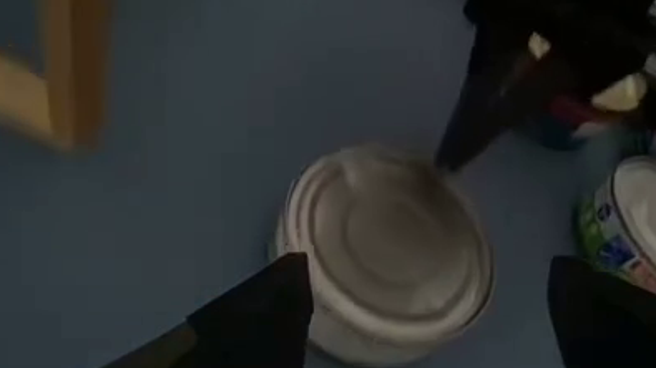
How far is the point at x=286, y=327 from where the picture was taken, in cm? 8.8 cm
In the actual world, the point at x=53, y=2 is how far from the point at x=504, y=48, in cm? 15.1 cm
Can you estimate how far the point at x=27, y=38 is from the point at x=20, y=363, in cm? 14.0 cm
Along the viewing direction, how far away is the point at x=20, y=363, in cm? 17.4 cm
the depth at the point at x=27, y=38, in cm? 24.2 cm
Quick one: depth of the point at x=411, y=88, in cm? 31.0 cm
Report the depth value at the point at x=53, y=2. Report lengths in cm. 16.3 cm
